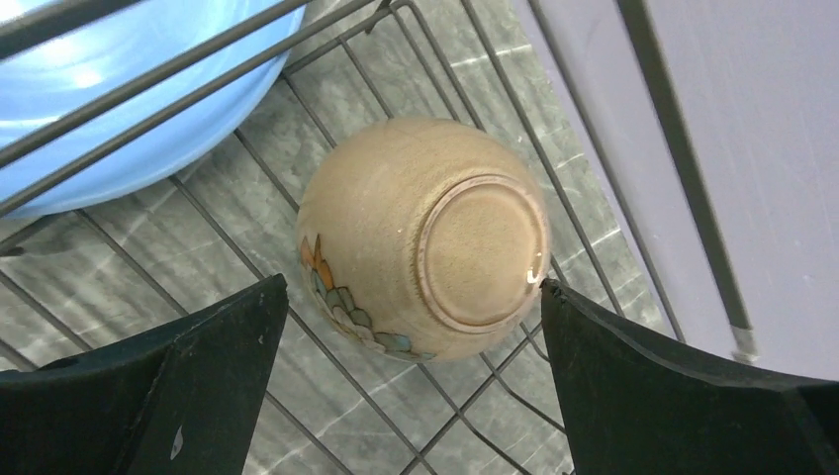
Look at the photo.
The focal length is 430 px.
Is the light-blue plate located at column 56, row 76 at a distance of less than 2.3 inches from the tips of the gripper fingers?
no
